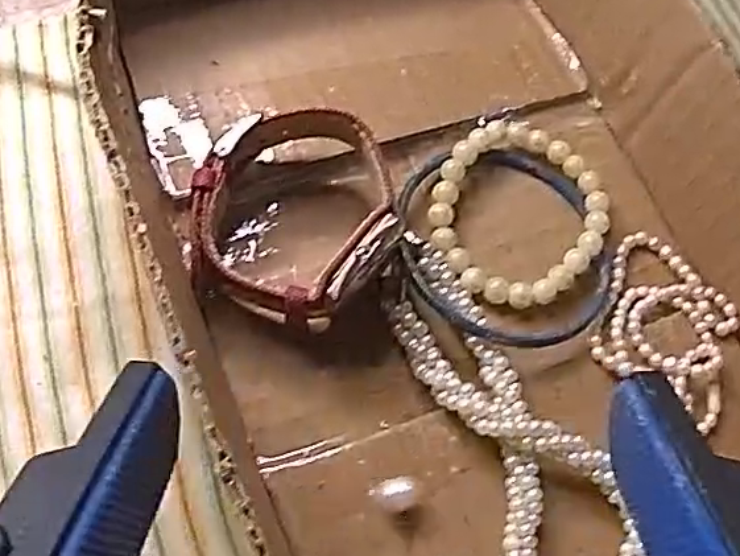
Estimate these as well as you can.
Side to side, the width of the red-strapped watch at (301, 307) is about 6 cm.
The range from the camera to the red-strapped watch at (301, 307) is 21 cm.
